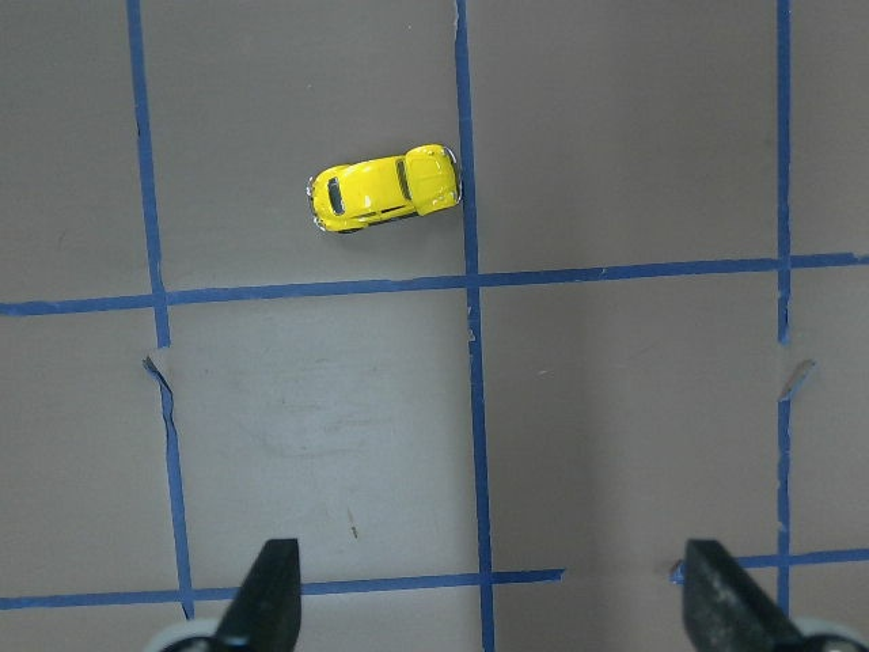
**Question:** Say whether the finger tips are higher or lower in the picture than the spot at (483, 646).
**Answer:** higher

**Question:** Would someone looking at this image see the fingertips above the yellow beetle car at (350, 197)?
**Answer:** no

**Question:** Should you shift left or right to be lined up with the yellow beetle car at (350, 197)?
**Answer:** left

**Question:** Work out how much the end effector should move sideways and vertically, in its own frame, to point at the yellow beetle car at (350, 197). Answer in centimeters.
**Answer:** left by 7.5 centimeters and up by 12.0 centimeters

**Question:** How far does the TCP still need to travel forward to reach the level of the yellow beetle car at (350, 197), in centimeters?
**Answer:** 30.2 centimeters

